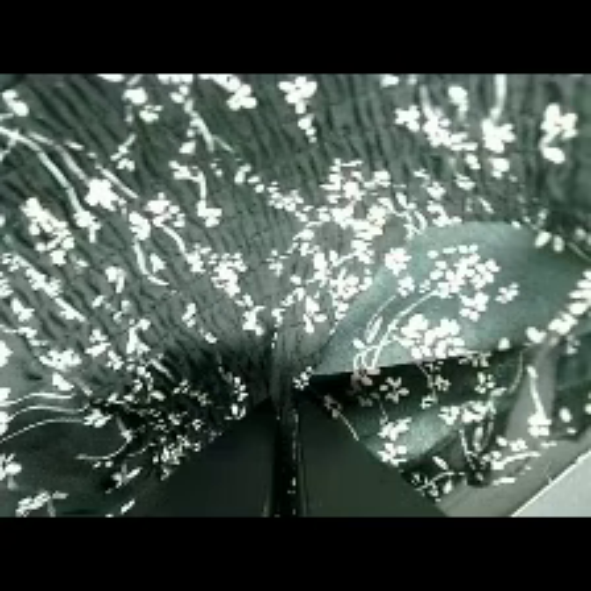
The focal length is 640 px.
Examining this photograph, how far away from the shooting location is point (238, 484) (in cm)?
11.1

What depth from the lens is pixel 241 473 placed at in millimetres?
115

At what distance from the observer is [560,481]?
29.8 cm

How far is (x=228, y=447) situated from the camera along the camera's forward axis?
0.415 ft

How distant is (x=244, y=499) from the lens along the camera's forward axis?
4.15 inches

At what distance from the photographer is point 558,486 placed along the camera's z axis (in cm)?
29.8

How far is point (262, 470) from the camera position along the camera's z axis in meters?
0.117
